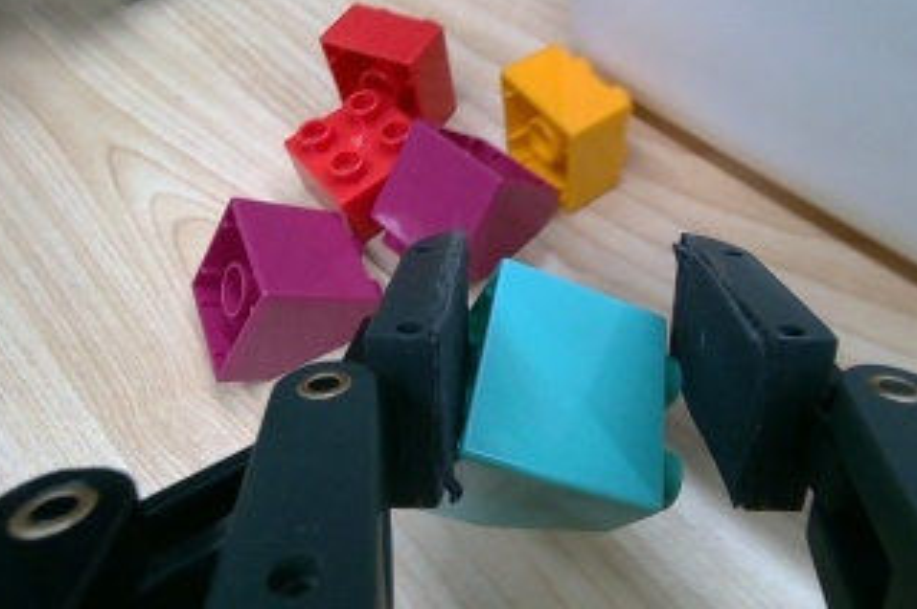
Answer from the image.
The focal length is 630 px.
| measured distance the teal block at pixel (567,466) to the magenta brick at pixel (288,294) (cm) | 7.9 |
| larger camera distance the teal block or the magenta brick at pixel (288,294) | magenta brick |
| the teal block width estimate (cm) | 2.8 |
